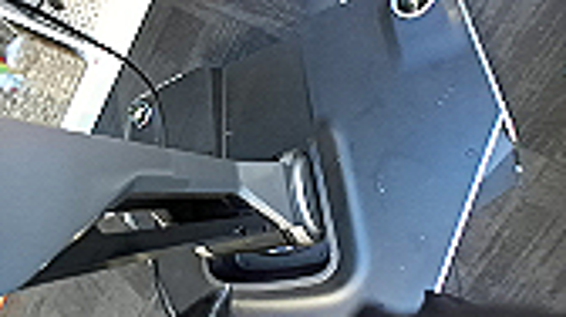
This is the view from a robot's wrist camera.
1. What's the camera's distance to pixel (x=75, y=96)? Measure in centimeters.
81 cm
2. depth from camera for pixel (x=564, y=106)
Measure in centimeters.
51 cm
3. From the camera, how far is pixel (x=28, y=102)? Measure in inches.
27 in
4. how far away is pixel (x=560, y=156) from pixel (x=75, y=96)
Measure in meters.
1.11 m
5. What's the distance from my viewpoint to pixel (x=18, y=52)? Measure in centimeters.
74 cm
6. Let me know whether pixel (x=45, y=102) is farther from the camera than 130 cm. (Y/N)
N
